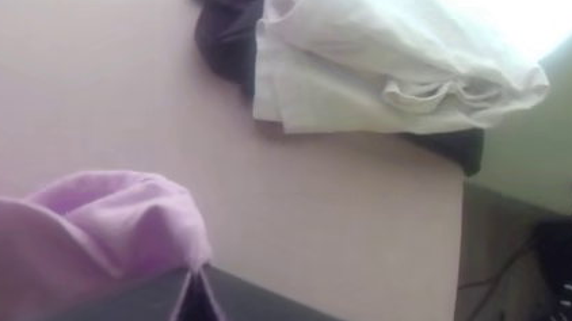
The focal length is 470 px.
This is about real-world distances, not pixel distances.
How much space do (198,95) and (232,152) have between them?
0.065m

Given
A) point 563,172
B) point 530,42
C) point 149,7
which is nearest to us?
point 149,7

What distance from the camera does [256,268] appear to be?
38.7 cm

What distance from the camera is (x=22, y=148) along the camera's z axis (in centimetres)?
36.6

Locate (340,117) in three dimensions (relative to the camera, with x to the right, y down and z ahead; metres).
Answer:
(0.051, -0.040, 0.429)

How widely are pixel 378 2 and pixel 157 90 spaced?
221 mm

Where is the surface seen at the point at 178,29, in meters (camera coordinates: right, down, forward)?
(-0.107, -0.134, 0.452)

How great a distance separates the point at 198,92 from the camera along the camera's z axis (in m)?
0.431

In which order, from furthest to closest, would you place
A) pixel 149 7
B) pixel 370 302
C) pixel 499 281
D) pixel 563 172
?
pixel 499 281, pixel 563 172, pixel 149 7, pixel 370 302

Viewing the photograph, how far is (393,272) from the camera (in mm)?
418

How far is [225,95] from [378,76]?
0.146 metres

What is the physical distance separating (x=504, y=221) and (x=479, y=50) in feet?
4.251

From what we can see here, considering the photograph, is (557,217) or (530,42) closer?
(530,42)

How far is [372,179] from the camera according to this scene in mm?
446

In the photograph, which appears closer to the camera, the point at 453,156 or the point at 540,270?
the point at 453,156

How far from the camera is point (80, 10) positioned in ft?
1.415

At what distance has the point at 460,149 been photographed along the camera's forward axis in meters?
0.474

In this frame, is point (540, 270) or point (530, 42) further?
point (540, 270)

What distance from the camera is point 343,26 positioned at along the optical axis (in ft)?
1.270

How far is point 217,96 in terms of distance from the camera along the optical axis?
0.435 metres

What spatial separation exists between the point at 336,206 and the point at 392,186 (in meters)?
0.065

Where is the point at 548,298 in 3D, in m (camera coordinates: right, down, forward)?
(1.003, 0.503, 1.491)

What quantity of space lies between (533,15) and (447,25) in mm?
429
